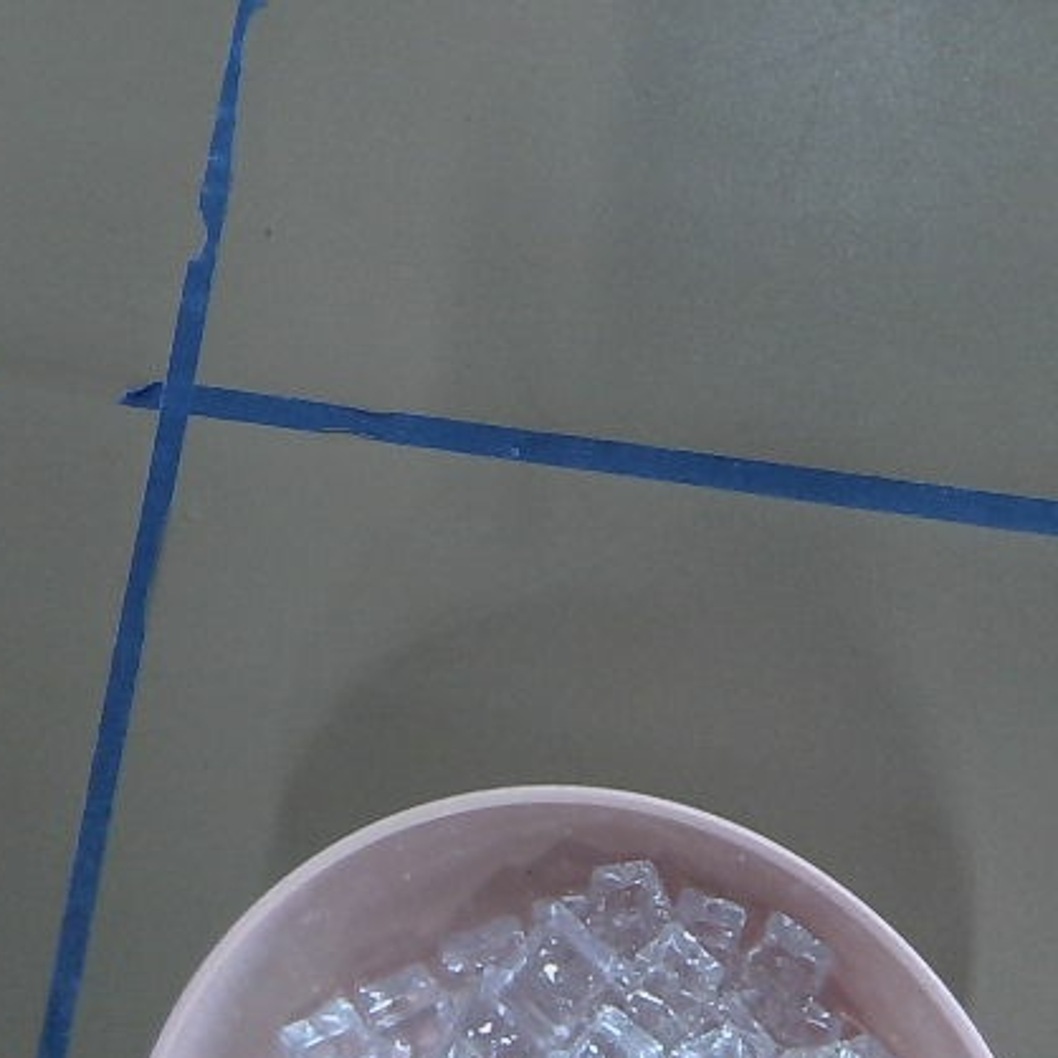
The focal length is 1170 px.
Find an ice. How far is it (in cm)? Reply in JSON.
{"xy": [715, 917], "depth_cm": 31.5}
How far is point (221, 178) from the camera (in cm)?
38.6
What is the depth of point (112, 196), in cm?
39.2
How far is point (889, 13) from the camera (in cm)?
35.8
